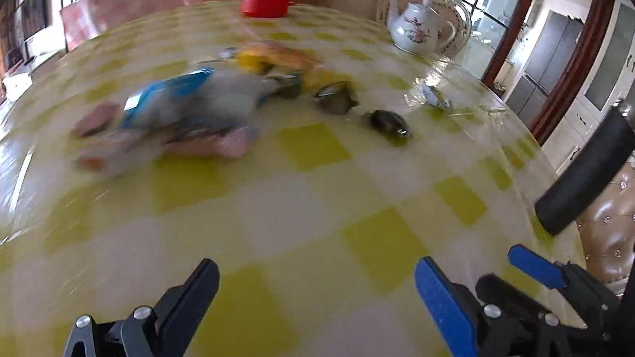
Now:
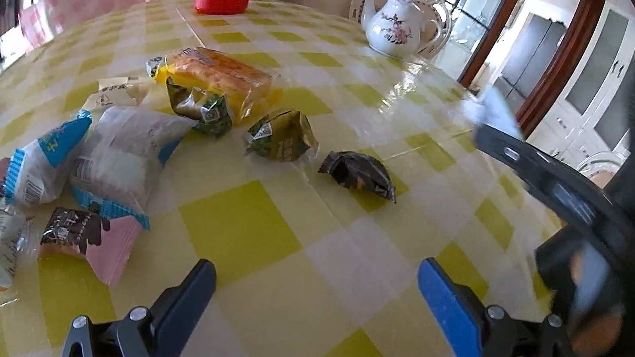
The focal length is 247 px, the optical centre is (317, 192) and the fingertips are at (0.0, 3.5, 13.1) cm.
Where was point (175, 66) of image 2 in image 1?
[254, 52]
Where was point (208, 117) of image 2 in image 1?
[291, 81]
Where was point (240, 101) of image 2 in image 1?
[308, 75]
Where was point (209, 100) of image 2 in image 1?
[288, 73]
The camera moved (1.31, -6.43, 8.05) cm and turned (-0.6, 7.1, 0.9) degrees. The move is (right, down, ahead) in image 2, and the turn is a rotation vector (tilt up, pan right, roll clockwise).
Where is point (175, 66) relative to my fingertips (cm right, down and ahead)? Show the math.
In image 1: (254, 52)
Lens distortion: too large to triangulate
Estimated depth ≈ 16.6 cm
Right of the camera ≈ -12.3 cm
Down from the camera ≈ -10.9 cm
From the fingertips = (right, down, depth) − fingertips = (-12.3, -10.9, 16.6) − (0.0, 3.5, 13.1) = (-12.3, -14.4, 3.5) cm
Between the fingers? no
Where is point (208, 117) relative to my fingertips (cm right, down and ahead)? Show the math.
In image 1: (291, 81)
Lens distortion: too large to triangulate
Estimated depth ≈ 14.5 cm
Right of the camera ≈ -7.2 cm
Down from the camera ≈ -4.9 cm
From the fingertips = (right, down, depth) − fingertips = (-7.2, -4.9, 14.5) − (0.0, 3.5, 13.1) = (-7.2, -8.4, 1.4) cm
Between the fingers? no
